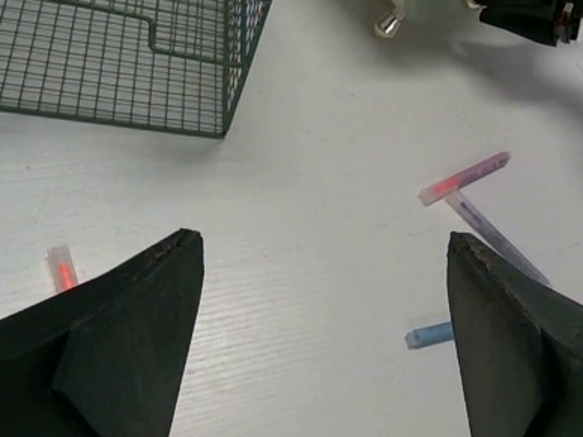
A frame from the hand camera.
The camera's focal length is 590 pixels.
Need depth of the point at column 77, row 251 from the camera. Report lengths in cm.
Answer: 39.9 cm.
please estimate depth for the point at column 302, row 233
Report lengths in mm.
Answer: 455 mm.
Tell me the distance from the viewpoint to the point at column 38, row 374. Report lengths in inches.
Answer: 2.9 in.
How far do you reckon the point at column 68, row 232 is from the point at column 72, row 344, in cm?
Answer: 34.0 cm.
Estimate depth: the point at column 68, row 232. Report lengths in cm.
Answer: 40.3 cm.
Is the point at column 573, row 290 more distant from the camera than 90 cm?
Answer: Nope.
